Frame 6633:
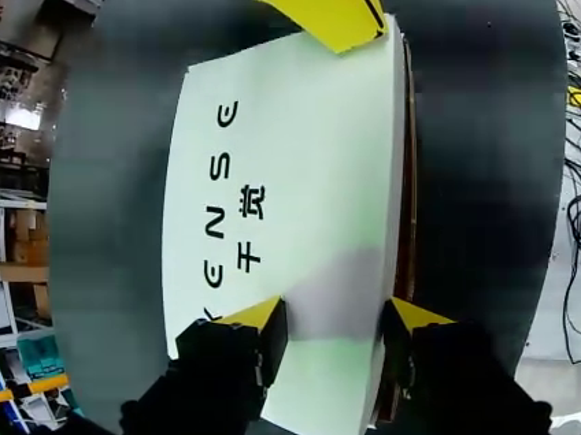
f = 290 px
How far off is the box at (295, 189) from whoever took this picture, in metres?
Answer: About 0.107 metres
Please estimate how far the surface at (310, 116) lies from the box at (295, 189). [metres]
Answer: About 0.028 metres
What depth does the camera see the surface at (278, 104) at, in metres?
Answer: About 0.114 metres
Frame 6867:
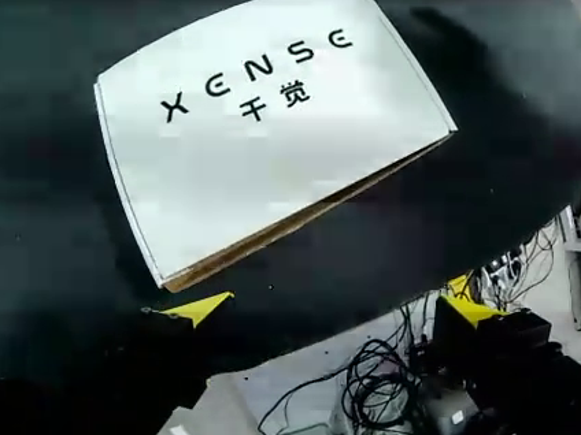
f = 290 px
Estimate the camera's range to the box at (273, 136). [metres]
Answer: About 0.153 metres
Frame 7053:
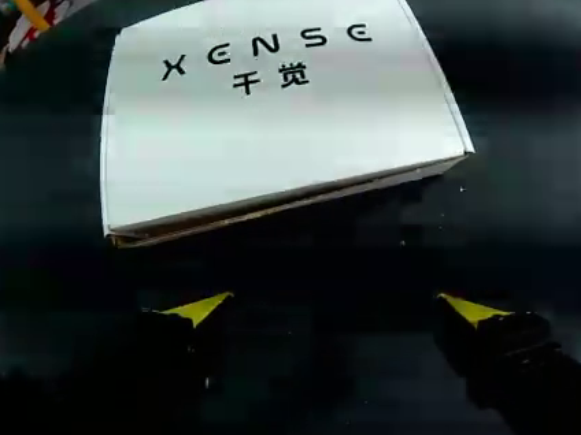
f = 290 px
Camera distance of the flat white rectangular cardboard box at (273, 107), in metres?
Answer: About 0.126 metres
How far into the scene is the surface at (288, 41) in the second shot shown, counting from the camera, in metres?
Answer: About 0.156 metres
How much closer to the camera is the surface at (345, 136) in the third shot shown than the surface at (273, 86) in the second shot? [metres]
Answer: 0.031 metres
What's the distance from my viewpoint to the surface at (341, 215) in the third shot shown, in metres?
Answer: About 0.167 metres
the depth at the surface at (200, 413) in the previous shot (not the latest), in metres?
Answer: About 0.901 metres
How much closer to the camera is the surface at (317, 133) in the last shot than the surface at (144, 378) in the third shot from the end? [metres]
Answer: 0.139 metres
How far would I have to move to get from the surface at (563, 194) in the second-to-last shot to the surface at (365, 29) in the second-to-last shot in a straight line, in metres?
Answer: About 0.262 metres
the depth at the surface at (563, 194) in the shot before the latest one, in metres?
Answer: About 0.200 metres
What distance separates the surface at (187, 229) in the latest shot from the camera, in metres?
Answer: About 0.151 metres
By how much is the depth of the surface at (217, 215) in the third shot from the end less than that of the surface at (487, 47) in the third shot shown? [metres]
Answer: 0.047 metres
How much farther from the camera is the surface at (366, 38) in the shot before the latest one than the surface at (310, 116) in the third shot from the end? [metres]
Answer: 0.051 metres
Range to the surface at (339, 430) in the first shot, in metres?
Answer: About 0.096 metres
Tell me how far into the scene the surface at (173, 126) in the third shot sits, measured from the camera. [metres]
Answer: About 0.126 metres
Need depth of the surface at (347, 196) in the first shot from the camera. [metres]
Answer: About 0.096 metres
